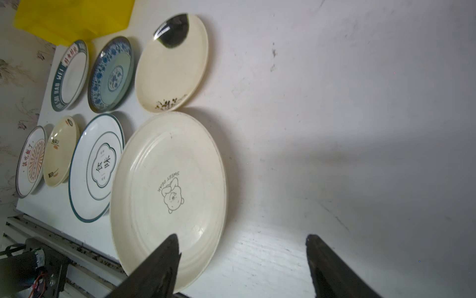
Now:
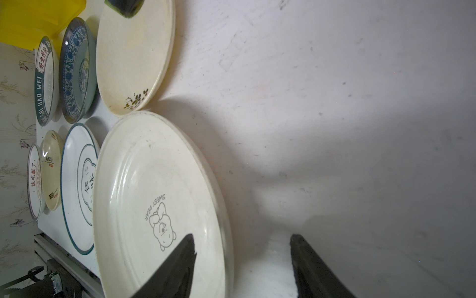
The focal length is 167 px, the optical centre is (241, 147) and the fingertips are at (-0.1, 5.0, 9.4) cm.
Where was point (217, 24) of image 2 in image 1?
[233, 69]
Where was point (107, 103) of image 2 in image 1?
[141, 102]
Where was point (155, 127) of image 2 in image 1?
[181, 124]
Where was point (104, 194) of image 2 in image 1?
[124, 171]
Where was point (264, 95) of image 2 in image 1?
[258, 115]
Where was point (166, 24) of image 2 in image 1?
[199, 60]
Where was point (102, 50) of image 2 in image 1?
[142, 64]
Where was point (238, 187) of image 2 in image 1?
[235, 167]
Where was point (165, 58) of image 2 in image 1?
[198, 80]
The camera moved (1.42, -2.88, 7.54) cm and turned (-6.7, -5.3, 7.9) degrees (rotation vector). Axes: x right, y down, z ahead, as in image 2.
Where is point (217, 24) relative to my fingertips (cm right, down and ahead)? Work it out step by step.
In image 1: (233, 69)
Lens distortion: small
With the camera's turn undone = (233, 69) rotated by (6.7, 5.3, -7.9) degrees = (236, 45)
Disparity in y = 45 - 24 = 21 px
Pixels from centre = 45 - 147 = -102 px
Depth = (focal length * move down - pixels from centre * move ahead) / disparity = (167 * (-2.88) - (-102) * 7.54) / 21 = (-480.96 - (-769.08)) / 21 = 288.12 / 21 = 13.7 cm
Right of the camera: about -2.0 cm
Down from the camera: about -9.5 cm
From the fingertips = (right, down, depth) - fingertips = (-2.0, -9.5, 13.7) - (-0.1, 5.0, 9.4) = (-1.9, -14.5, 4.3) cm
Between the fingers? no
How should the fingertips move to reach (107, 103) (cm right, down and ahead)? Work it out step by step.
In image 1: (141, 102)
Lens distortion: small
With the camera's turn undone = (141, 102) rotated by (6.7, 5.3, -7.9) degrees = (152, 96)
Disparity in x = 152 - 107 = 45 px
Pixels from centre = 152 - 241 = -89 px
Depth = (focal length * move right - pixels from centre * move ahead) / disparity = (167 * 1.42 - (-89) * 7.54) / 45 = (237.14 - (-671.06)) / 45 = 908.2 / 45 = 20.2 cm
Right of the camera: about -16.3 cm
Down from the camera: about -5.0 cm
From the fingertips = (right, down, depth) - fingertips = (-16.3, -5.0, 20.2) - (-0.1, 5.0, 9.4) = (-16.2, -10.0, 10.8) cm
Between the fingers? no
